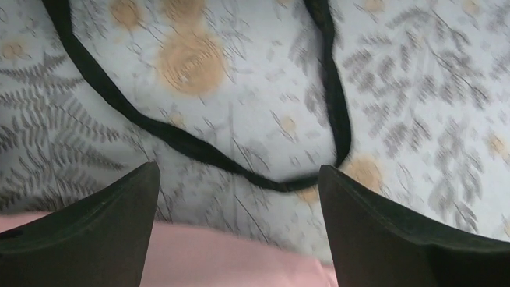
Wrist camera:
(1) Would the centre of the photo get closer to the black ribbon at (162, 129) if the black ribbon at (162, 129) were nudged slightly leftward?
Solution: No.
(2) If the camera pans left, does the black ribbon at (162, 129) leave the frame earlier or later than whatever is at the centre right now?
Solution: Later.
